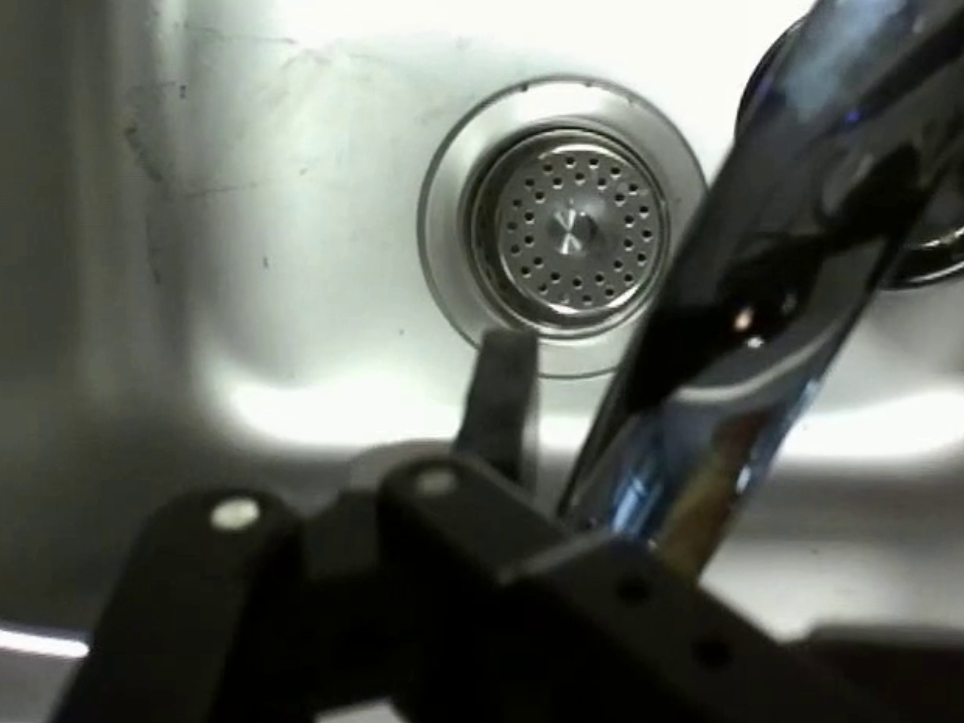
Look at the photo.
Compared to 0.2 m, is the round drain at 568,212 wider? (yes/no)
no
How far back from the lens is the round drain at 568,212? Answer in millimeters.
approx. 469 mm
